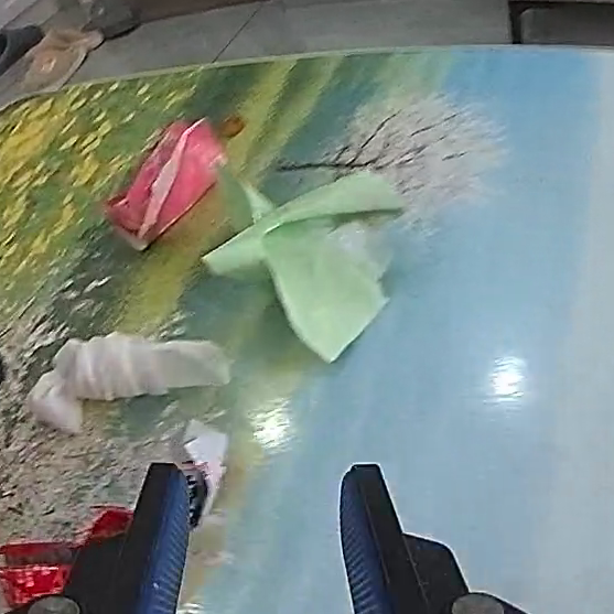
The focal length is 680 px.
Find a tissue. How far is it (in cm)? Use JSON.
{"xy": [131, 373], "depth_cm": 27.4}
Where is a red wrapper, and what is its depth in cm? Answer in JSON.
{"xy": [44, 563], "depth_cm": 22.2}
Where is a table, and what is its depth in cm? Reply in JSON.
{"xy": [605, 316], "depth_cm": 24.0}
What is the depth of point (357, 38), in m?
1.480
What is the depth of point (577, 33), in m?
1.229
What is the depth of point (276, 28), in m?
1.662
